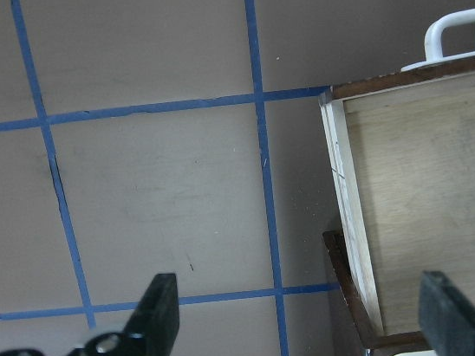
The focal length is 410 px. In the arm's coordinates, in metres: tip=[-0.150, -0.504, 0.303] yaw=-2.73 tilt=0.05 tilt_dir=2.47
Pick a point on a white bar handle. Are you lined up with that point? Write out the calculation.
White bar handle: at (434, 45)
Going straight down, the gripper lands at: (279, 146)
Offset right in the image ~ 0.109 m
Offset up in the image ~ 0.095 m
Image right, in the arm's axes = (cos(yaw), sin(yaw)) = (cos(-2.73), sin(-2.73)) = (-0.916, -0.400)
Image up, in the arm's axes = (-sin(yaw), cos(yaw)) = (0.400, -0.916)
Move = offset right * image right + offset up * image up = 0.109 * (-0.916, -0.400) + 0.095 * (0.400, -0.916) = (-0.062, -0.131) m
Target = tip + move = (-0.150, -0.504) + (-0.062, -0.131) = (-0.212, -0.635) m
Length of the move = sqrt((-0.062)**2 + (-0.131)**2) = 0.145 m
Lined up (within 0.02 m)? 0.145 >= 0.02, so no
